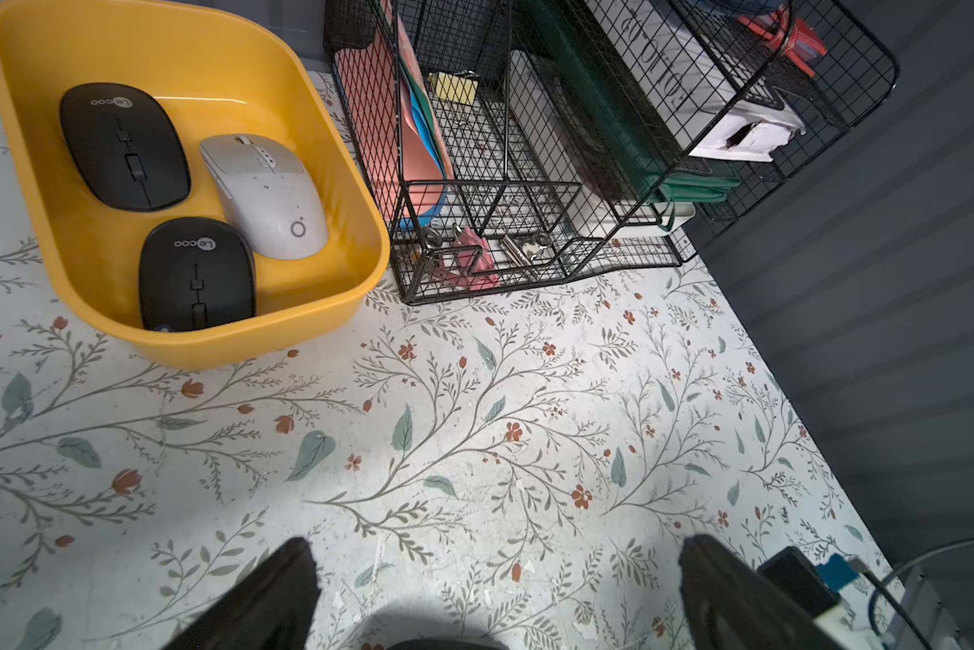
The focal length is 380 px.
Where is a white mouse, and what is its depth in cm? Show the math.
Pixel: (270, 198)
Edge pixels: (245, 135), (292, 259)
Apparent size = √((292 − 245)² + (259 − 135)²) = 133 px
Real size ≈ 9.2 cm
Depth = focal length × real size / apparent size = 380 × 9.2 / 133 = 26.3 cm
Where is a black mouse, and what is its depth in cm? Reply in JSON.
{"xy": [122, 141], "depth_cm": 24.5}
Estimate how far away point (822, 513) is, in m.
0.431
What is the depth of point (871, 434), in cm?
48.2
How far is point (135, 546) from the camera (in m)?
0.194
